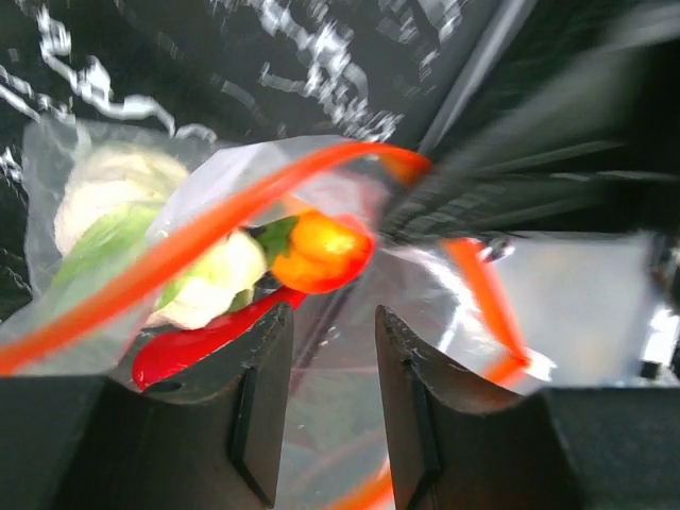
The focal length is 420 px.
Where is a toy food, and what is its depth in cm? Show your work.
Pixel: (319, 250)
Edges: (263, 230), (353, 273)
Span in pixels = √((353 − 263)² + (273 − 230)²) = 100 px
True span ≈ 6.3 cm
Distance = focal length × true span ÷ span in pixels = 420 × 6.3 ÷ 100 = 26.5 cm
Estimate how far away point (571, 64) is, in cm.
9.1
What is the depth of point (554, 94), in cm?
9.5
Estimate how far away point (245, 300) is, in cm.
26.8
